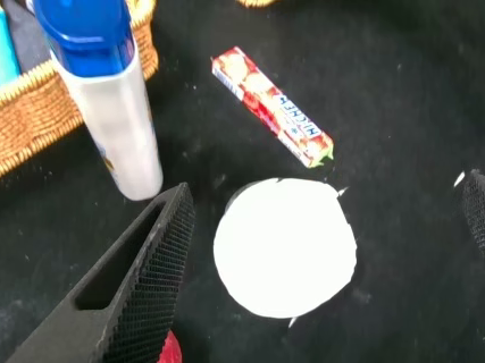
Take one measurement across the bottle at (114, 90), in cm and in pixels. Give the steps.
Actual size ≈ 3.2 cm
Opposite edges: (77, 105), (144, 79)
Size in pixels = √((144 − 77)² + (105 − 79)²) = 72 px
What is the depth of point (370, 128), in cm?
35.9
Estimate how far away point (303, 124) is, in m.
0.32
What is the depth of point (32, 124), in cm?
25.1
